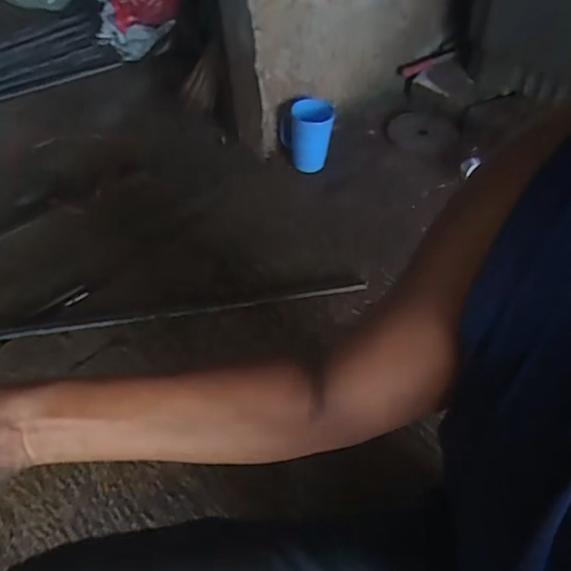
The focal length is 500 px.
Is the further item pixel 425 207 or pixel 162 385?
pixel 425 207

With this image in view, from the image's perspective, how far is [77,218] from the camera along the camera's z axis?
1.188 m

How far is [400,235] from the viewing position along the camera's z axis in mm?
1143

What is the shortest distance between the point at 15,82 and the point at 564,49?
1.787 meters

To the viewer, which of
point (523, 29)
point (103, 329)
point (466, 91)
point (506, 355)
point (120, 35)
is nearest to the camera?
point (506, 355)

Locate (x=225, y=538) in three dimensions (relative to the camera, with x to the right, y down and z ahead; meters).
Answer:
(-0.046, 0.194, 0.383)

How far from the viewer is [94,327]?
0.989 m

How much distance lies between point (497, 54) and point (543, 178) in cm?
118.4

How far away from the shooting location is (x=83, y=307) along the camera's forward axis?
3.450 feet

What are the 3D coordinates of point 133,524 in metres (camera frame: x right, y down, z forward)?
(-0.237, 0.373, 0.780)

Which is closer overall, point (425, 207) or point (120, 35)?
point (425, 207)

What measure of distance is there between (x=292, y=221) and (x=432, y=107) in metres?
0.510

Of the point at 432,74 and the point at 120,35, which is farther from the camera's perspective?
the point at 120,35

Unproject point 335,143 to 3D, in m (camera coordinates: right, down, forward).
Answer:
(0.124, -0.353, 1.240)

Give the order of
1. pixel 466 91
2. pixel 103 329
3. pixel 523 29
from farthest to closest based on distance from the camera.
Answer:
pixel 466 91
pixel 523 29
pixel 103 329

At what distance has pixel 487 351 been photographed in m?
0.233

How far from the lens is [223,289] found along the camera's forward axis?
1013mm

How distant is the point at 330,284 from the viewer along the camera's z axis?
3.291ft

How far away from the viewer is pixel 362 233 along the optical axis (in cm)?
115.5

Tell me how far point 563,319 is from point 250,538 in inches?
11.65

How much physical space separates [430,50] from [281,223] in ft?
2.210

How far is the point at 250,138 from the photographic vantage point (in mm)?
1342

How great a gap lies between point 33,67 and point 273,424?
199.4 centimetres
